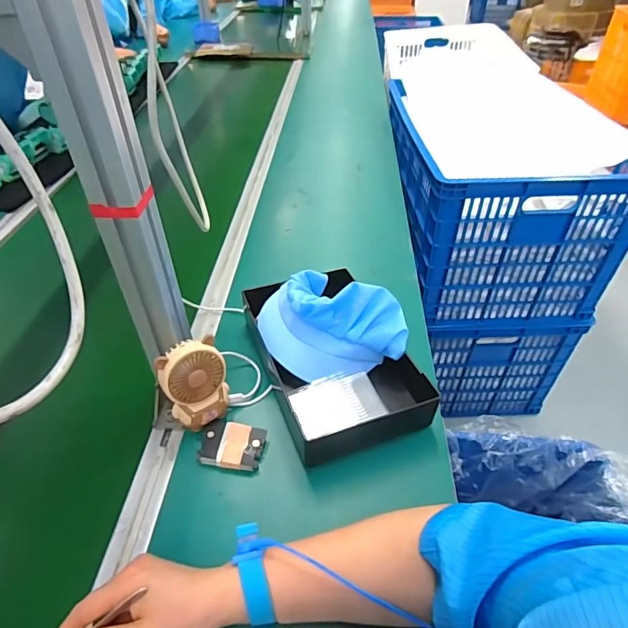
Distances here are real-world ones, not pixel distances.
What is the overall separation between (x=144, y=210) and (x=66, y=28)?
0.477 ft

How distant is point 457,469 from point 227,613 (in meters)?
0.47

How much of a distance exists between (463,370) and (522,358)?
0.570 feet

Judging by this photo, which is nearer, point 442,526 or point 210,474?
point 442,526

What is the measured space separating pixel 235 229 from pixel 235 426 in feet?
1.55

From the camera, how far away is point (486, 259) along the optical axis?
1.09 metres

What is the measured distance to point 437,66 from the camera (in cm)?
202.4

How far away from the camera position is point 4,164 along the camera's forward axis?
104.1 centimetres

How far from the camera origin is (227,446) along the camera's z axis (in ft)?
1.67

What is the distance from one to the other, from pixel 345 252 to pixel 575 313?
76.7 cm

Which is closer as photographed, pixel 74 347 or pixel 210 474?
pixel 74 347

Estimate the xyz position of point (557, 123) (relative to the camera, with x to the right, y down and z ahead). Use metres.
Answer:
(0.734, -0.576, 1.364)

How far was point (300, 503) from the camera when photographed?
479 millimetres

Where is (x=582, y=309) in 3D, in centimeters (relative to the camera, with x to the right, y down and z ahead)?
(73.6, -1.2, 124.0)

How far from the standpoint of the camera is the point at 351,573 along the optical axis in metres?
0.38

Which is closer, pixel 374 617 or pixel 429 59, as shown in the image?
pixel 374 617

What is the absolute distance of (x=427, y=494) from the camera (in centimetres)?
49.9

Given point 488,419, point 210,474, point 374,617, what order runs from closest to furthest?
point 374,617
point 210,474
point 488,419

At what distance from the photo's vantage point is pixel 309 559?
0.38 metres

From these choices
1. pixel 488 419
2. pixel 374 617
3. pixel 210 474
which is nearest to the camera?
pixel 374 617

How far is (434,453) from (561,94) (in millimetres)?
1422

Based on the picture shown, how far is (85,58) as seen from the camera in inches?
12.37

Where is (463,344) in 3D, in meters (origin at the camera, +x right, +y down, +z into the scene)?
(0.427, 0.086, 1.295)
